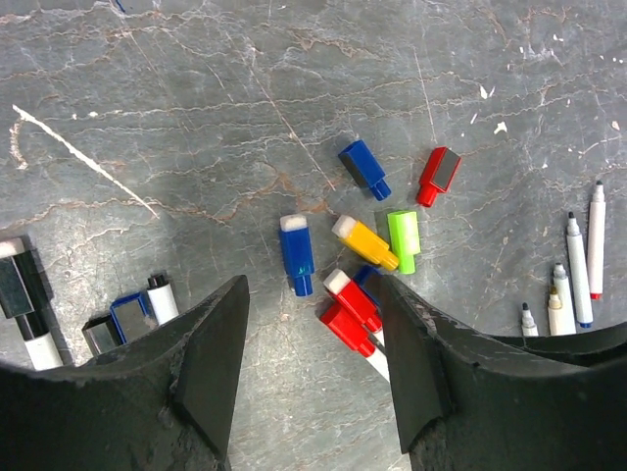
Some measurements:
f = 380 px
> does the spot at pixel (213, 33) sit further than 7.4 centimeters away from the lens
yes
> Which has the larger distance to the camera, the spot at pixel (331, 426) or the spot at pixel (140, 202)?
The spot at pixel (331, 426), it's more distant.
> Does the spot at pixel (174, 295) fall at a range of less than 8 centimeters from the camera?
no
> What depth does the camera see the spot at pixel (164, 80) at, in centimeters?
It's 17.1 centimeters away.
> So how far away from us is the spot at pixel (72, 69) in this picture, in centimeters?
Maybe 15.8 centimeters.
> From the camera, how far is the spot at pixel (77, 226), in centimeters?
It's about 16.4 centimeters away.
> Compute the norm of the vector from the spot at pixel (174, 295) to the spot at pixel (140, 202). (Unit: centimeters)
Roughly 4.6 centimeters.
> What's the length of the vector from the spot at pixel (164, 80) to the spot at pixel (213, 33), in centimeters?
Roughly 3.2 centimeters.
